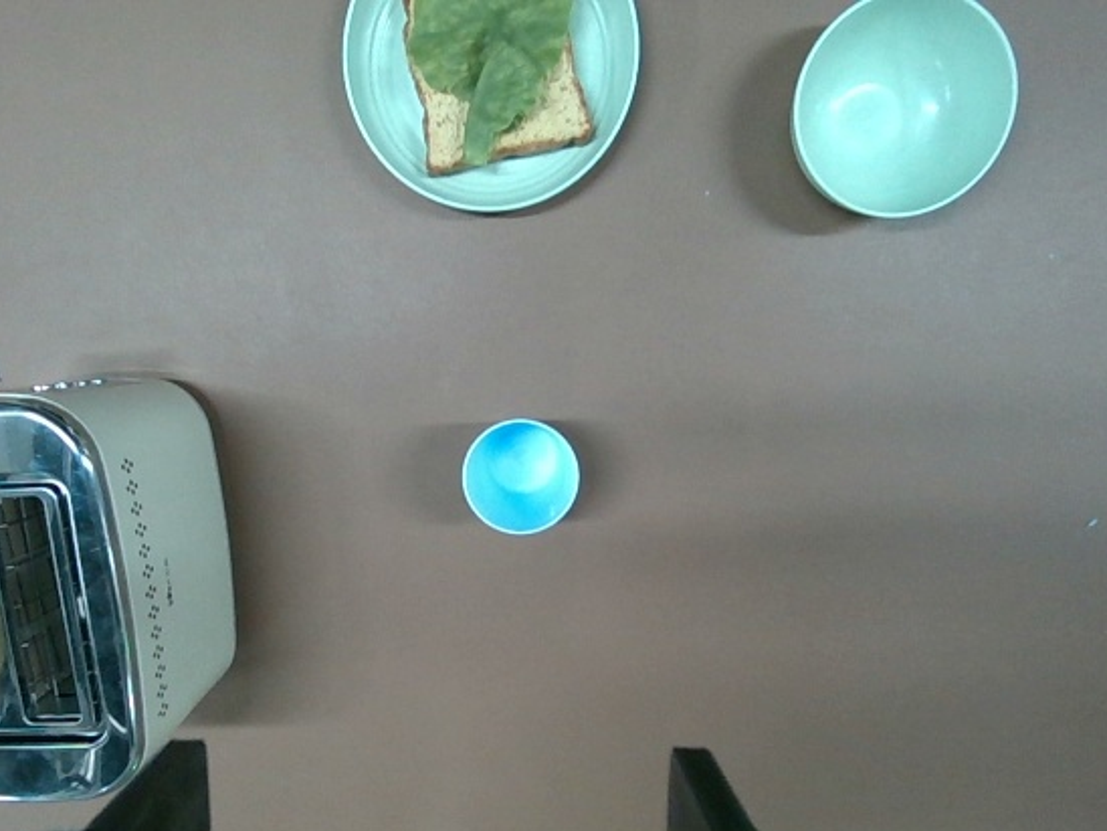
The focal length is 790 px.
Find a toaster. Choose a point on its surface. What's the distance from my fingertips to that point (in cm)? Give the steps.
Where the fingertips would meet: at (440, 790), depth: about 16.4 cm
Toaster: at (170, 546), depth: about 51.4 cm
Ahead = object depth - fingertip depth = 51.4 - 16.4 = 35.0 cm
Right of the fingertips: about -19.9 cm
Down from the fingertips: about -2.7 cm
Straight-line distance = sqrt(ahead^2 + right^2 + down^2) = sqrt(35.0^2 + (-19.9)^2 + (-2.7)^2) = 40.4 cm
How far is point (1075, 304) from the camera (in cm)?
55.3
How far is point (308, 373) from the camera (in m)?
0.597
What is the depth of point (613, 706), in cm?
63.6
